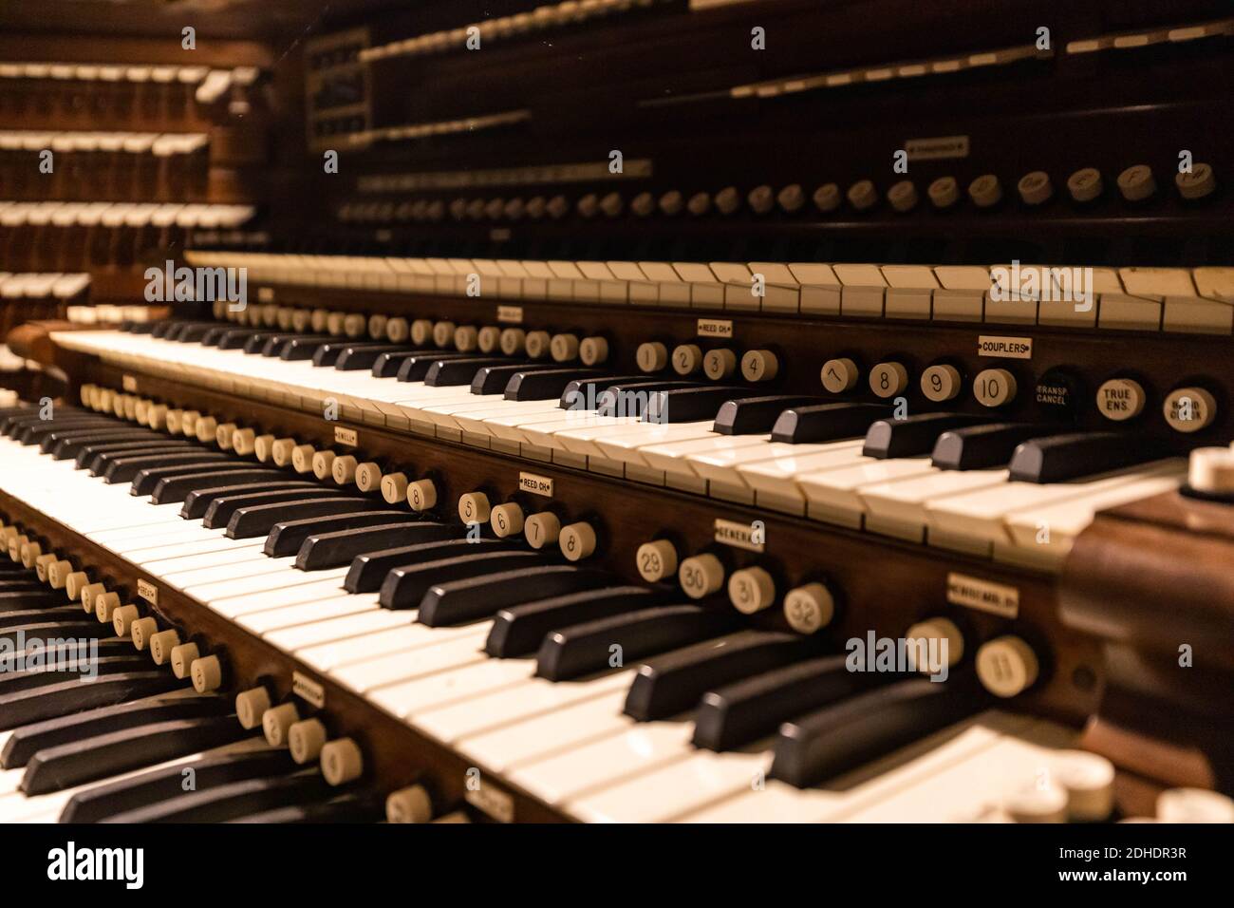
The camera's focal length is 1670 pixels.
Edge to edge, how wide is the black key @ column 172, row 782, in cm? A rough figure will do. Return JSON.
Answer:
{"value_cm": 1}
